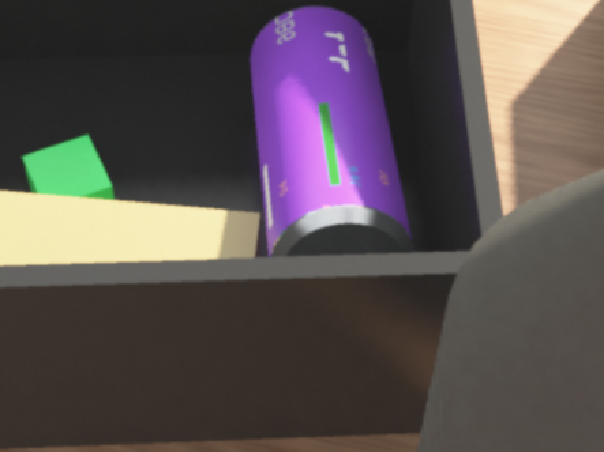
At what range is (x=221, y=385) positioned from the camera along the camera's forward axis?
19.73 inches

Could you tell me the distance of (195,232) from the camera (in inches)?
21.18

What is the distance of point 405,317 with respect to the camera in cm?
46.6

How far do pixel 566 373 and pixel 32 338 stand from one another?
0.793ft

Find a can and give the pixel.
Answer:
[325,139]

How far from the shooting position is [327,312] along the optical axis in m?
0.460

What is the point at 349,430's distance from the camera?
0.538m

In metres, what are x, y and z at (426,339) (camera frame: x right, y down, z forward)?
(0.043, 0.039, 0.479)

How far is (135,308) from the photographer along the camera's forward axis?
0.452 m

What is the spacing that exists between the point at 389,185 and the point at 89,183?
12.9cm

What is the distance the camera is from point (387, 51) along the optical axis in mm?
646

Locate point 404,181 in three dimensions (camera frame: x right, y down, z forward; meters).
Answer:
(0.044, -0.019, 0.606)

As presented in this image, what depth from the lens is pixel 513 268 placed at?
0.286m
